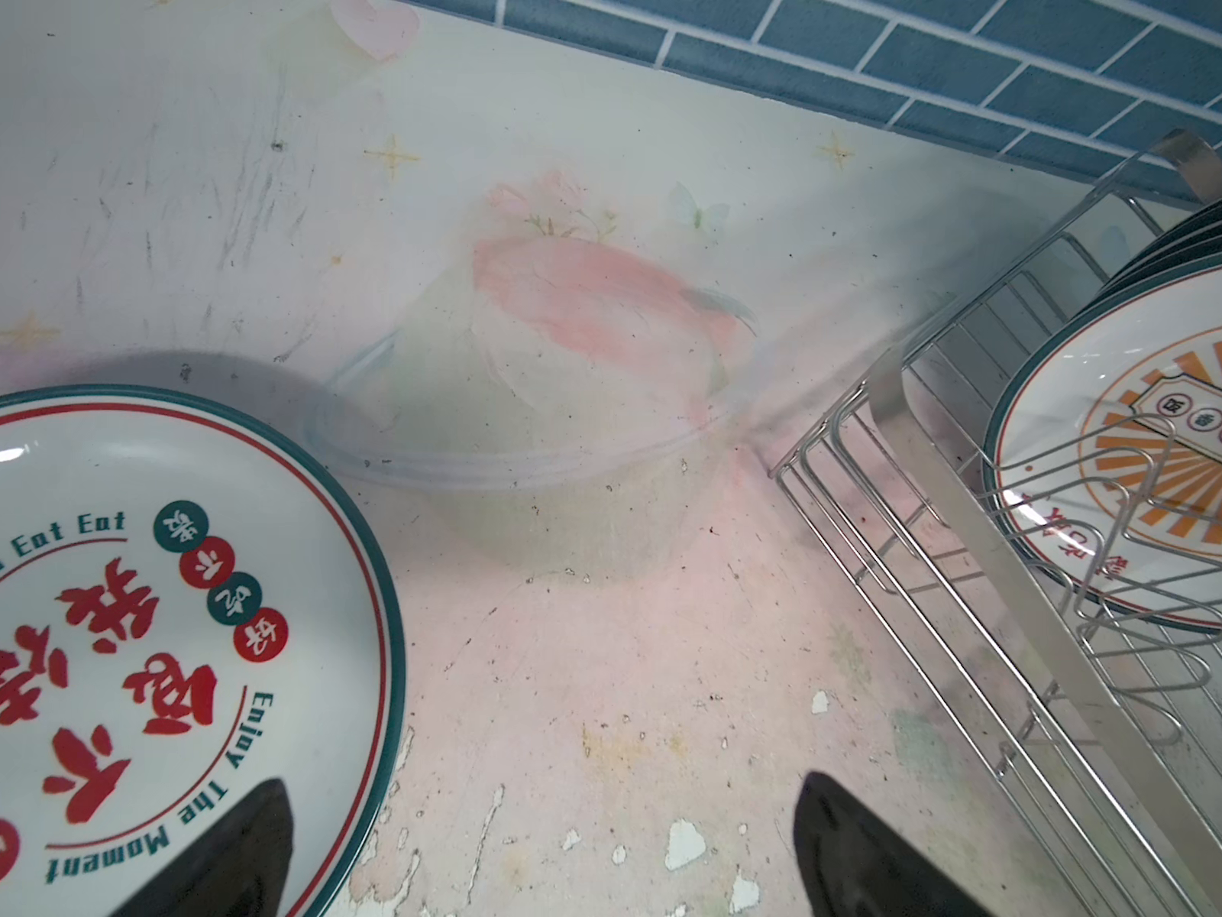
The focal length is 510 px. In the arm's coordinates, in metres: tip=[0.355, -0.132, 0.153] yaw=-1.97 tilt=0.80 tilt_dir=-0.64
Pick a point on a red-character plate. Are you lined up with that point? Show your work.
Red-character plate: at (64, 604)
Going straight down, the gripper lands at: (455, 726)
Error right in the image ≈ -0.142 m
Error up in the image ≈ 0.043 m
Image right, in the arm's axes = (cos(yaw), sin(yaw)) = (cos(-1.97), sin(-1.97)) = (-0.389, -0.921)
Image up, in the arm's axes = (-sin(yaw), cos(yaw)) = (0.921, -0.389)
Move = error right * image right + error up * image up = -0.142 * (-0.389, -0.921) + 0.043 * (0.921, -0.389) = (0.095, 0.114) m
Target = tip + move = (0.355, -0.132) + (0.095, 0.114) = (0.450, -0.018) m
Distance to move = sqrt(0.095^2 + 0.114^2) = 0.148 m
Lined up (within 0.02 m)? 0.148 >= 0.02, so no
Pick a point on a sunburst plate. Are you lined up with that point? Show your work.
Sunburst plate: at (1135, 468)
Going straight down, the gripper lands at: (455, 726)
Error right in the image ≈ 0.321 m
Error up in the image ≈ 0.111 m
Image right, in the arm's axes = (cos(yaw), sin(yaw)) = (cos(-1.97), sin(-1.97)) = (-0.389, -0.921)
Image up, in the arm's axes = (-sin(yaw), cos(yaw)) = (0.921, -0.389)
Move = error right * image right + error up * image up = 0.321 * (-0.389, -0.921) + 0.111 * (0.921, -0.389) = (-0.023, -0.339) m
Target = tip + move = (0.355, -0.132) + (-0.023, -0.339) = (0.332, -0.471) m
Distance to move = sqrt((-0.023)^2 + (-0.339)^2) = 0.340 m
Lined up (within 0.02 m)? 0.340 >= 0.02, so no
